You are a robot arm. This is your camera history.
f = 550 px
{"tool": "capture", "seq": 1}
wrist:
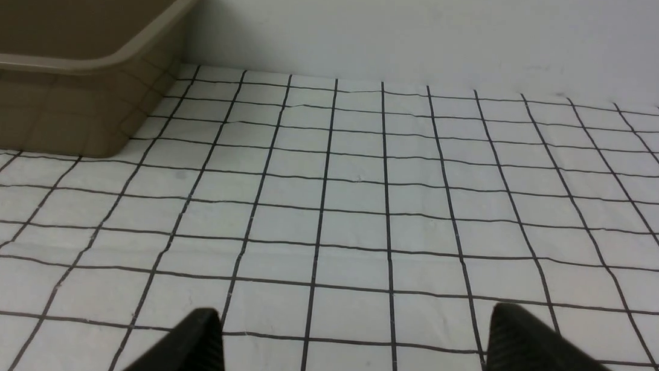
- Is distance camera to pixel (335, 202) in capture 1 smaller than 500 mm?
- yes
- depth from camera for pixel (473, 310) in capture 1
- 317 mm
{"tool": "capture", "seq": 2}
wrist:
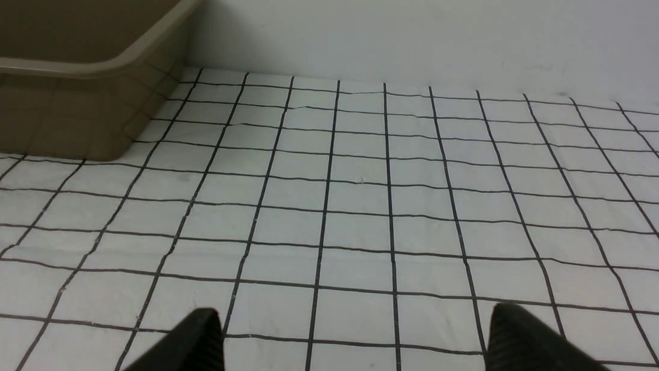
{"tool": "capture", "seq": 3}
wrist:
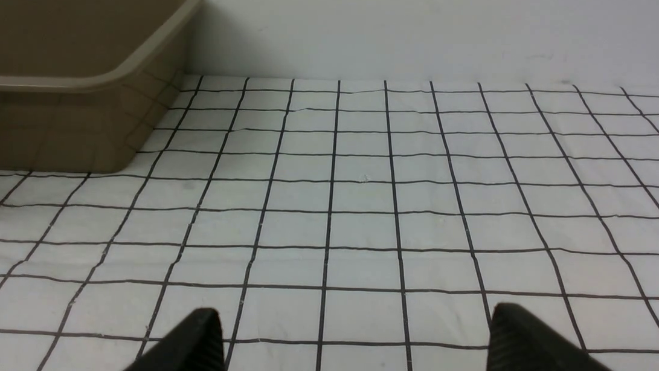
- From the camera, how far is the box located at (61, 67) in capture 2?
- 386 mm
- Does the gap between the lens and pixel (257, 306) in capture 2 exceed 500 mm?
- no
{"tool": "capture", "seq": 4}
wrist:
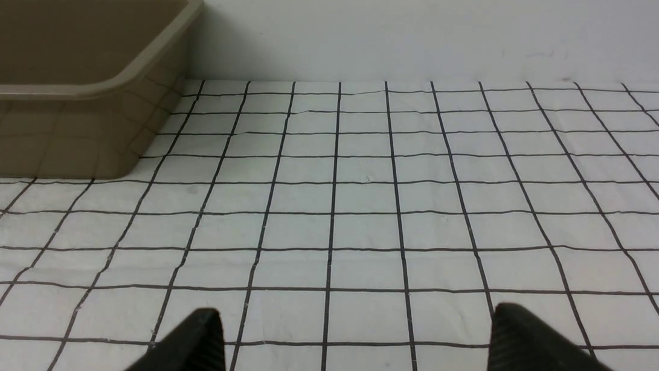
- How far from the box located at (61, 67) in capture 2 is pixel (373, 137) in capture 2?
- 247 mm
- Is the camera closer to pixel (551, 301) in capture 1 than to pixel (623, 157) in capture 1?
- yes
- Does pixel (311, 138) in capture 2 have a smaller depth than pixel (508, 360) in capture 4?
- no
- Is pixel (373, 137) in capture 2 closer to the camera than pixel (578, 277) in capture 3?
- no
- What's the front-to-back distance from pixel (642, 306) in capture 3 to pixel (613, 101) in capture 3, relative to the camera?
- 216 mm
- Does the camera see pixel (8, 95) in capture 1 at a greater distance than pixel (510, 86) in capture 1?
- no
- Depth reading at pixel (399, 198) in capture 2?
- 408 mm
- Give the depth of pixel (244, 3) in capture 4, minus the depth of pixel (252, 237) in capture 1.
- 181 mm
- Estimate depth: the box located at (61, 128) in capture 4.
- 413 mm
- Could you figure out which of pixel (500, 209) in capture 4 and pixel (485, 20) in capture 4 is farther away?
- pixel (485, 20) in capture 4
